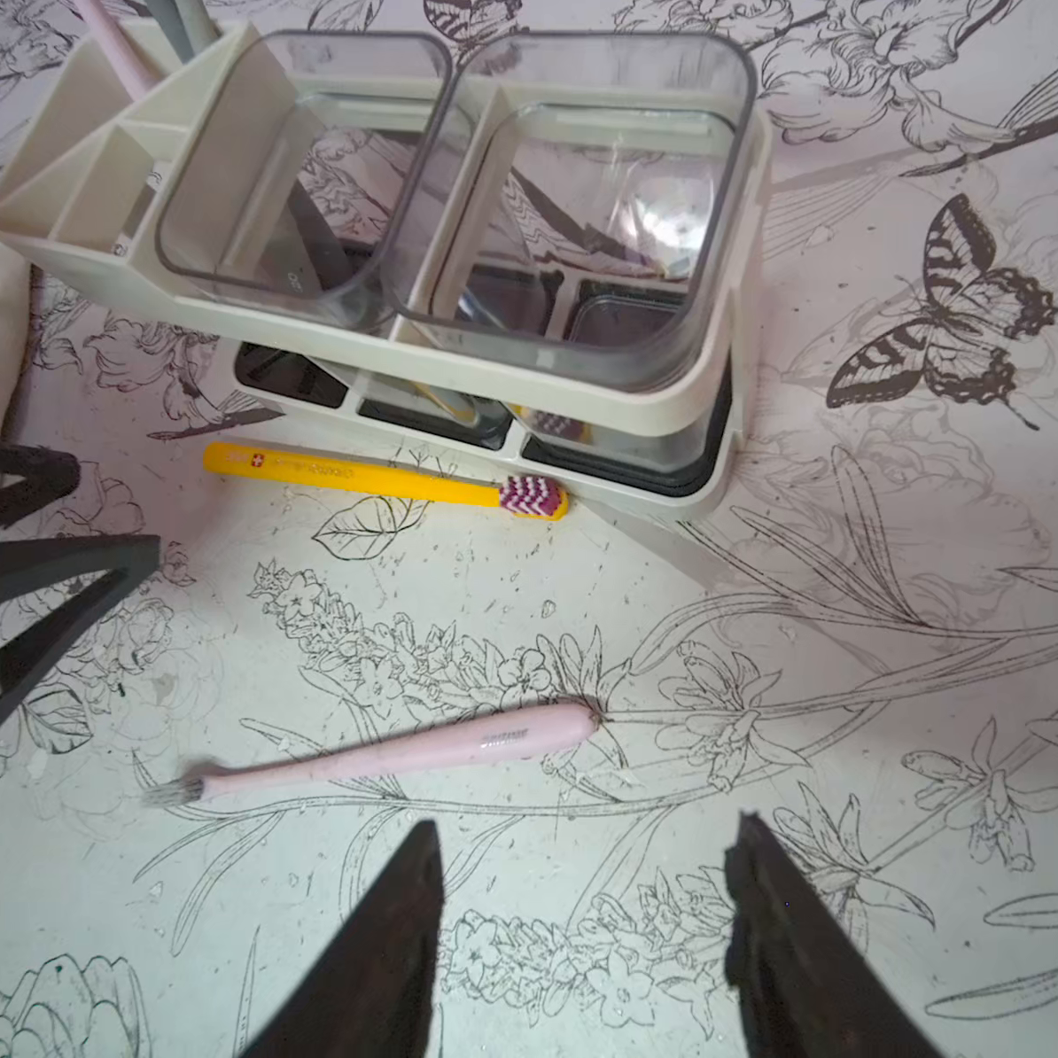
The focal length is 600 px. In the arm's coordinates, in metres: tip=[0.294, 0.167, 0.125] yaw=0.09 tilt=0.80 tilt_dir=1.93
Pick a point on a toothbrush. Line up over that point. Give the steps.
Toothbrush: pixel (532, 731)
Spot straight below the gripper: (678, 783)
Gap right in the image ~ -0.050 m
Gap up in the image ~ 0.015 m
Image right, in the arm's axes = (cos(yaw), sin(yaw)) = (cos(0.09), sin(0.09)) = (0.996, 0.090)
Image up, in the arm's axes = (-sin(yaw), cos(yaw)) = (-0.090, 0.996)
Move = gap right * image right + gap up * image up = -0.050 * (0.996, 0.090) + 0.015 * (-0.090, 0.996) = (-0.051, 0.010) m
New position = tip + move = (0.294, 0.167) + (-0.051, 0.010) = (0.243, 0.177) m
Length of the move = sqrt((-0.051)**2 + 0.010**2) = 0.052 m
Lined up already (within 0.02 m)? 0.052 >= 0.02, so no
